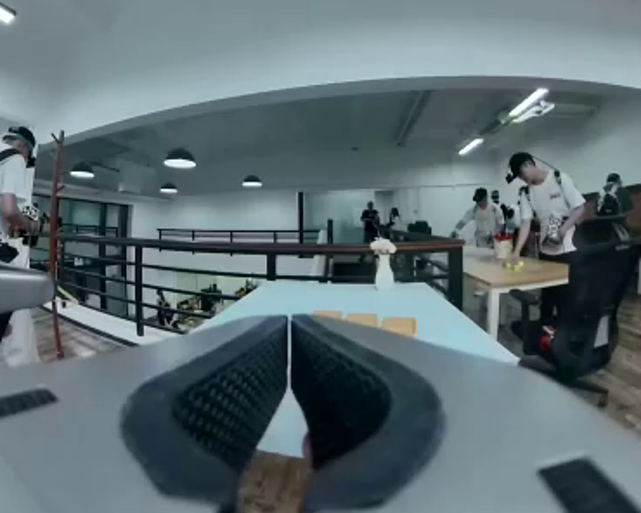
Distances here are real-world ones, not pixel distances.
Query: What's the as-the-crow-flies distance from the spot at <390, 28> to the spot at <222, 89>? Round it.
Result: Around 146 cm, point to point.
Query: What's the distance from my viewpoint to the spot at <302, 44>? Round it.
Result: Roughly 162 cm.
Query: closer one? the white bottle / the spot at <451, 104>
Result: The white bottle, I think.
